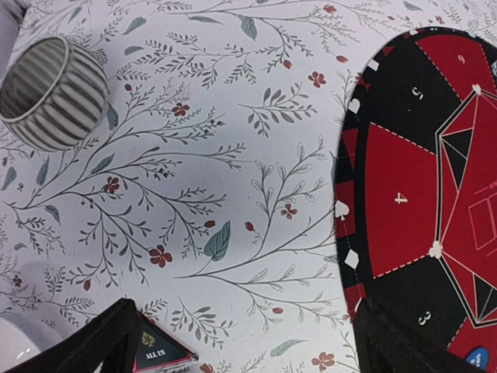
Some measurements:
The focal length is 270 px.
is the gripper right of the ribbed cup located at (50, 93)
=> Yes.
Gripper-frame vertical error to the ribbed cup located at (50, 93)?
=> Up 8 cm.
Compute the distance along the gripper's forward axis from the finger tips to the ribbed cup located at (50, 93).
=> 10 cm.
